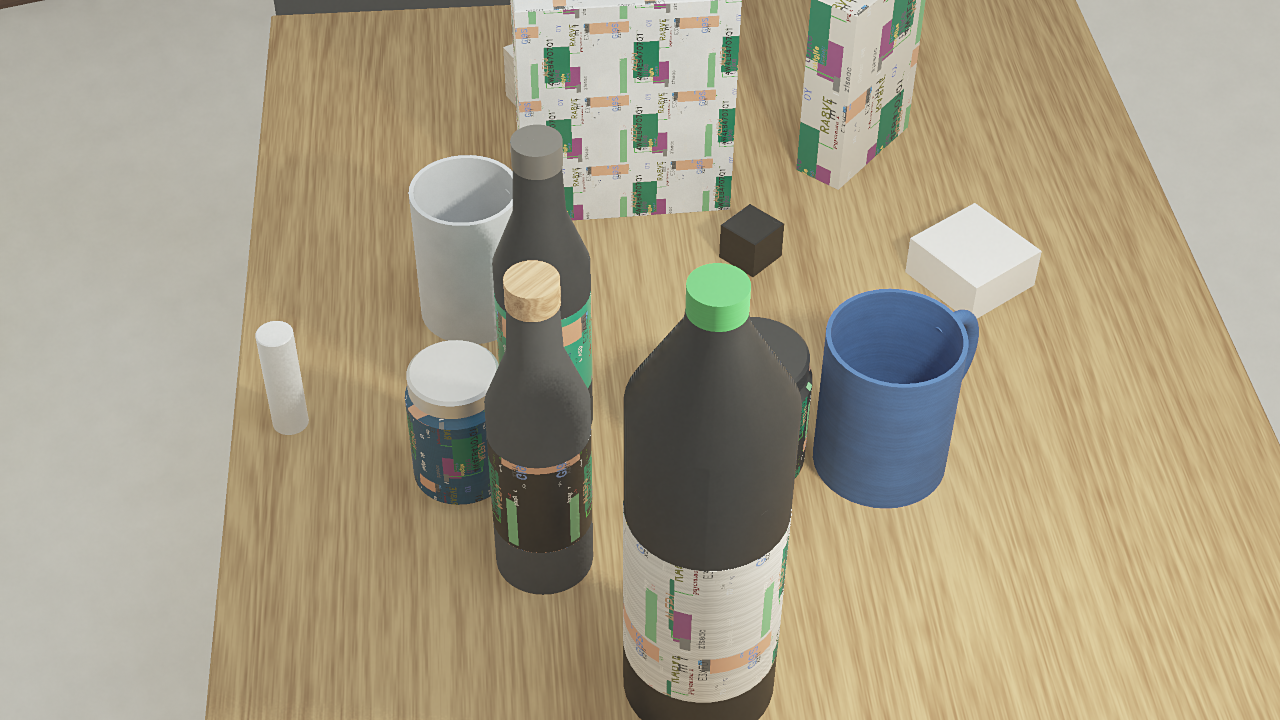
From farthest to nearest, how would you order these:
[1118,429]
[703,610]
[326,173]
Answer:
[326,173] > [1118,429] > [703,610]

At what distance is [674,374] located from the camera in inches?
33.76

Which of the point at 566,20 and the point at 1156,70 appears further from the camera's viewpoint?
the point at 1156,70

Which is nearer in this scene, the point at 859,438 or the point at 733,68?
the point at 859,438

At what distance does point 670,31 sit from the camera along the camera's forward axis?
1.237 meters

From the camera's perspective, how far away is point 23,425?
2237 millimetres

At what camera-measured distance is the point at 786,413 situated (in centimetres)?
87.5

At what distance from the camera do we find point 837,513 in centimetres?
114.8

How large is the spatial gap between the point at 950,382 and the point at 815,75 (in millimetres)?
326

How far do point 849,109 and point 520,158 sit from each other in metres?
0.369

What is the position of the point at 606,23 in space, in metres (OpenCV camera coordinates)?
(-0.023, -0.227, 1.227)

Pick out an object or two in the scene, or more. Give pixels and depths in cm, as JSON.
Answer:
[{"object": "mug", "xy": [459, 246], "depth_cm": 119.0}, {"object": "jar", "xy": [450, 420], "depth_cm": 109.4}]

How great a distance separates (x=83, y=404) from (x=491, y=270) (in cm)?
121.4

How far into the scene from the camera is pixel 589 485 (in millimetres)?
1062

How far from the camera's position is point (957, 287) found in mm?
1266

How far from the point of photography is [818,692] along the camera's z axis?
3.449 ft

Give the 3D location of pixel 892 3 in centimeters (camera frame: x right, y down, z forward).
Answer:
(18.1, -25.5, 130.1)

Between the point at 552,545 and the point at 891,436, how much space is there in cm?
21.7
